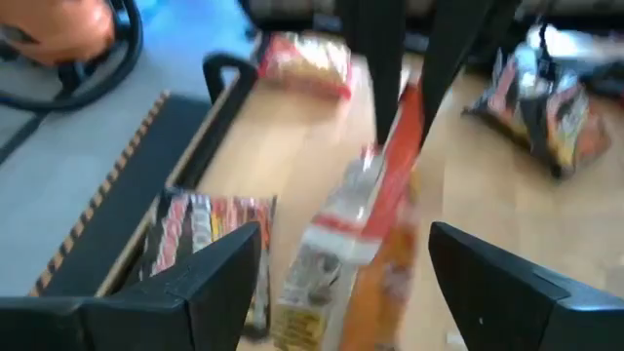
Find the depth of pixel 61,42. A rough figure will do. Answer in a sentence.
The camera is 144 cm from pixel 61,42.
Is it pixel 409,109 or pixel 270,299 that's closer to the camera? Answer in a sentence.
Pixel 409,109 is nearer the lens.
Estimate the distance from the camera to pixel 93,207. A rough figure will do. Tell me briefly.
Estimated at 121 cm.
